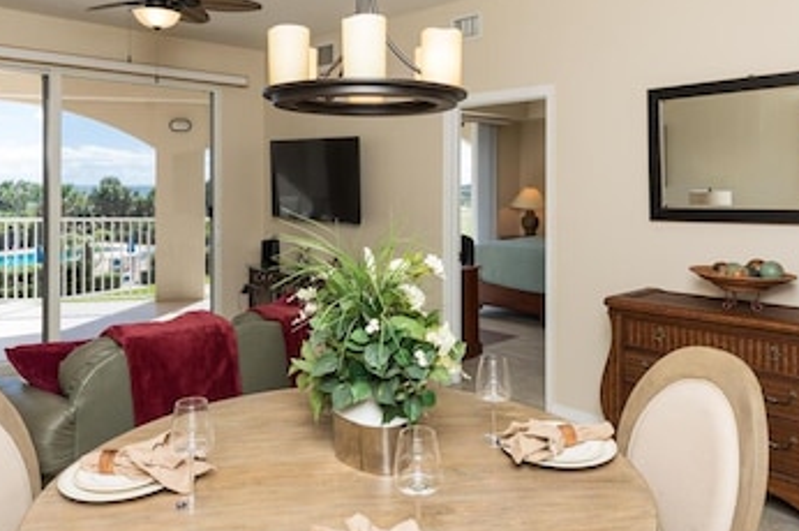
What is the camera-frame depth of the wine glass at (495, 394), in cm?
170.8
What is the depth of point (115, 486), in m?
1.393
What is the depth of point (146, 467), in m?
1.470
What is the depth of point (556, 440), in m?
1.606
